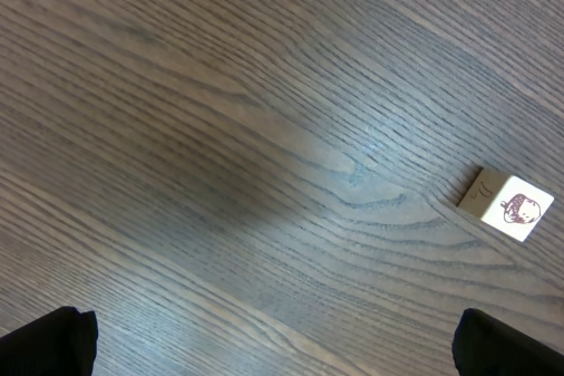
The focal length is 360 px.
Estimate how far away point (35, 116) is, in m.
0.227
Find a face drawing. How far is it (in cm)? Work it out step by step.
Location: (523, 212)
Edges: (505, 209), (540, 209)
Size in pixels = 540 - 505 = 35 px
True size ≈ 2.0 cm
Distance = focal length * true size / size in pixels = 360 * 2.0 / 35 = 20.6 cm
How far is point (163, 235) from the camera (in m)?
0.245
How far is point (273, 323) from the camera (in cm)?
26.0
